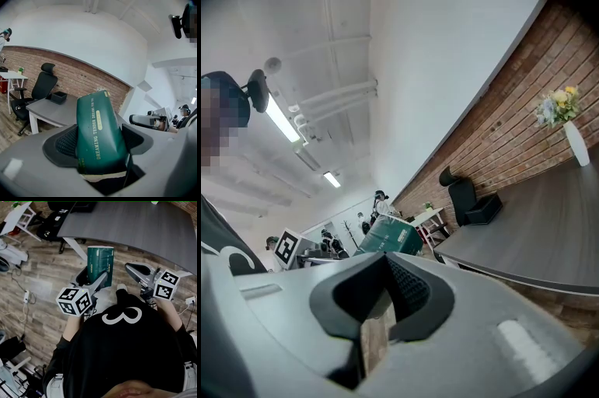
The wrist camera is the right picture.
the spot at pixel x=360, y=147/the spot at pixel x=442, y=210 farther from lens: The spot at pixel x=360, y=147.
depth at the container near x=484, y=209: 0.6 m.
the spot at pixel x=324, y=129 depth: 1.7 m.
